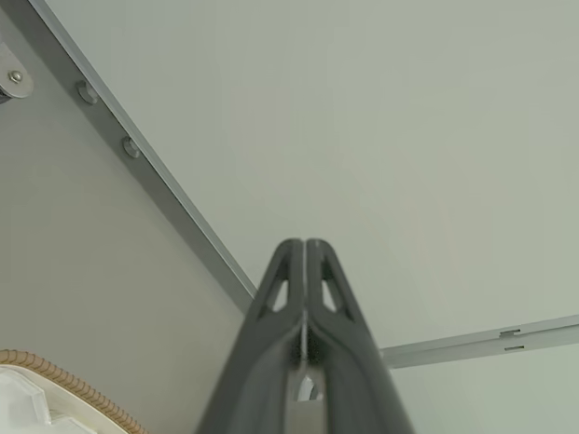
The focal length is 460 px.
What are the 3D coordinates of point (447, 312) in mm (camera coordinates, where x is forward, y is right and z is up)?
(793, 278, -168)

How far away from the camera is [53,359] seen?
0.52 m

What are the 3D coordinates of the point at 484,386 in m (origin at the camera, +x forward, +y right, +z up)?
(0.895, 0.391, -0.341)

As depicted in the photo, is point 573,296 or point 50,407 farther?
point 573,296

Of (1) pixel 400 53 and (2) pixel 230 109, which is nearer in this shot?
(1) pixel 400 53

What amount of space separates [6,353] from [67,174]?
31.7cm

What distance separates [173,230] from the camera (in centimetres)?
79.5

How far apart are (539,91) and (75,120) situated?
0.63 m

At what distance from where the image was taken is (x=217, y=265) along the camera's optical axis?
870mm

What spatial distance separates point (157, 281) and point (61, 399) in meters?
0.34

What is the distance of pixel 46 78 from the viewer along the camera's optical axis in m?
0.64

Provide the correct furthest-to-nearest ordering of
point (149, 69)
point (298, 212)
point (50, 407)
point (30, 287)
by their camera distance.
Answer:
point (298, 212), point (149, 69), point (30, 287), point (50, 407)

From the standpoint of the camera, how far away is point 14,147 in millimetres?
566

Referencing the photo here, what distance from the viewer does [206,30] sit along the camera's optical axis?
1.859 ft

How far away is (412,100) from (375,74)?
5.8cm

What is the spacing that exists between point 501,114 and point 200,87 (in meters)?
0.39

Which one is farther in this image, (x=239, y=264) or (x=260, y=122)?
(x=239, y=264)

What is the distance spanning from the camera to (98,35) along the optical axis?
1.942 feet

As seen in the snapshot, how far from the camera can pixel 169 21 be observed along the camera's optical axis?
0.57 metres

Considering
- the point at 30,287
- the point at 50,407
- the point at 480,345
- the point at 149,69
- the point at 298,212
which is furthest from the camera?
the point at 480,345

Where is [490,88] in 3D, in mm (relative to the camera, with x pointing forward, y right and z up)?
(552, 245, 158)

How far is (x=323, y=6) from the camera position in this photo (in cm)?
52.8

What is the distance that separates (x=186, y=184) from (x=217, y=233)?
0.339 ft
